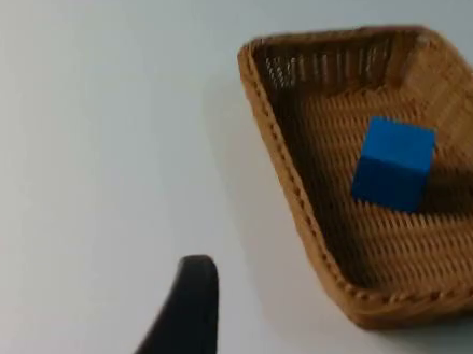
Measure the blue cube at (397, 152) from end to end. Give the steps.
True size ≈ 6.8 cm
Edges: (383, 205), (405, 124)
Size in the image = sqrt((405 - 383)^2 + (205 - 124)^2) = 84 px
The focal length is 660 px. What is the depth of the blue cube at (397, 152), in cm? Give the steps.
Depth = focal length * true size / size in the image = 660 * 6.8 / 84 = 53.4 cm
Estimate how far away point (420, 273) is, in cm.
49.4
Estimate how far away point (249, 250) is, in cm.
51.8
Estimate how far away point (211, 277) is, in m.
0.110
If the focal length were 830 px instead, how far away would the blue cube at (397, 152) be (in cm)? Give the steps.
Depth = focal length * true size / size in the image = 830 * 6.8 / 84 = 67.2 cm
